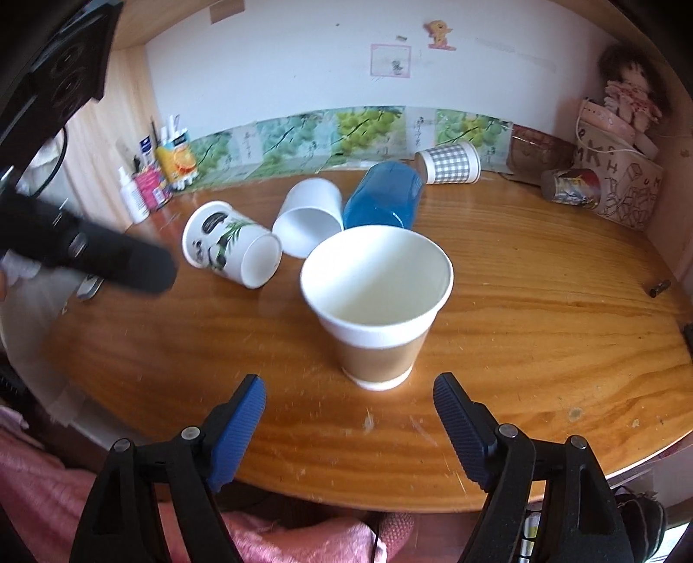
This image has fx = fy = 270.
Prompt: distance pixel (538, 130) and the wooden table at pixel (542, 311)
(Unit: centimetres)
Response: 43.7 cm

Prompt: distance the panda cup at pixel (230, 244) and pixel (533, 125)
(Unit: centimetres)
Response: 57.2 cm

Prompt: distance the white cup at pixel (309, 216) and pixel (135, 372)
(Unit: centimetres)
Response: 22.2 cm

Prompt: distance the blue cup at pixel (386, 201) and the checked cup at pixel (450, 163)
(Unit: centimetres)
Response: 17.6 cm

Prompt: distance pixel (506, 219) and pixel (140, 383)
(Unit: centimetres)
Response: 44.7 cm

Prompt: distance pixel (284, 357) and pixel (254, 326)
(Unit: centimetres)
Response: 4.2 cm

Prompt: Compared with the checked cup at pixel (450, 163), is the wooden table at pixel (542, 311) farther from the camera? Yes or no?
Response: No

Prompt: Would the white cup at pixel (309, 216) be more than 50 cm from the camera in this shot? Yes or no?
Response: No

